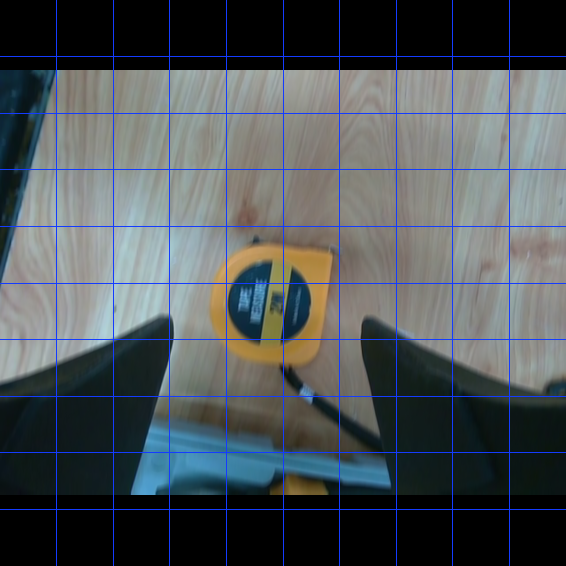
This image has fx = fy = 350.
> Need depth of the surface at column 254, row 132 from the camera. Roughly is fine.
19 cm
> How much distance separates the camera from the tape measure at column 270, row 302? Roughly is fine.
17 cm
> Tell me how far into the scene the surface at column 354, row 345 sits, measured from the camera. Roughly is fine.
19 cm
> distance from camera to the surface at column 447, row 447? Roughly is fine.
7 cm
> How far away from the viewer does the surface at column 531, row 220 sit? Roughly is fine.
20 cm
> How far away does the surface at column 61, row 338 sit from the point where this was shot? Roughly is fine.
18 cm
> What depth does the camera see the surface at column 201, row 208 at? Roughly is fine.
18 cm
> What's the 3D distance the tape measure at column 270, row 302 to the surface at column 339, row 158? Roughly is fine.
9 cm
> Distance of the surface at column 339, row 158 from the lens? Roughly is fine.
19 cm
